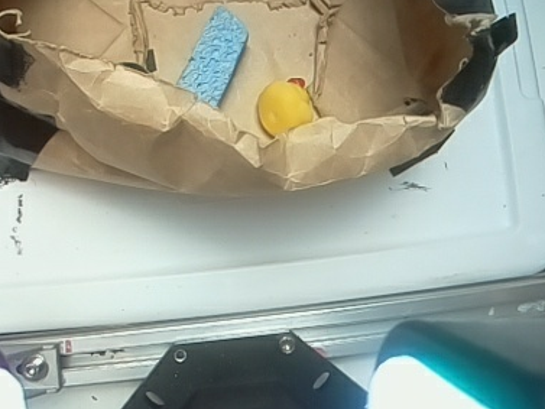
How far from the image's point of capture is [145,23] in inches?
11.46

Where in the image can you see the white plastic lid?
[220, 243]

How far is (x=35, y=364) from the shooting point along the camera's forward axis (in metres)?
0.27

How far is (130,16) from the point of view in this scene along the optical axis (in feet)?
0.95

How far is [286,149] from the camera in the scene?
0.635ft

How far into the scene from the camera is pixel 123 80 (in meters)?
0.18

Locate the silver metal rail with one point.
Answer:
(323, 327)

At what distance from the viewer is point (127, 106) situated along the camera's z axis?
0.581ft

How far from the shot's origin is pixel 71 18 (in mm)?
281

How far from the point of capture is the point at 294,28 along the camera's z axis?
0.31m
